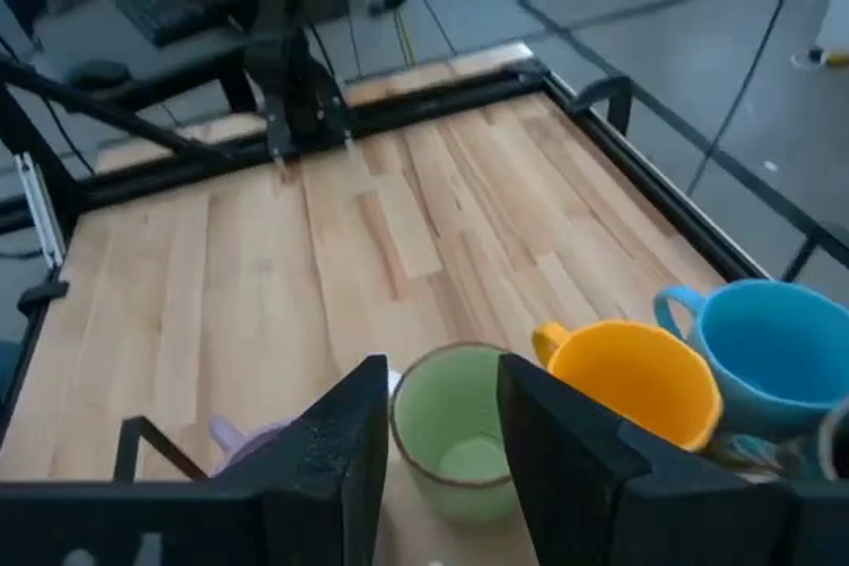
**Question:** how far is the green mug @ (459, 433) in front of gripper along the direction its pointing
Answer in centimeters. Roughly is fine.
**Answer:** The axial distance from the jaws to the green mug @ (459, 433) is 21 cm.

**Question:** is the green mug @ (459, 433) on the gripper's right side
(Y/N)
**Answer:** Y

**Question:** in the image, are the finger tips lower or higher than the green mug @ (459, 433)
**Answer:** The finger tips are higher in the image.

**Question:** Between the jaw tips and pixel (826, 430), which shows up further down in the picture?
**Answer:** Pixel (826, 430) is further down in the picture.

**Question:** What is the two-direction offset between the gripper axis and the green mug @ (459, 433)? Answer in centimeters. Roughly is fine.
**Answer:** The alignment correction needed for the green mug @ (459, 433) in the end effector's frame is 3 cm right and 17 cm down.

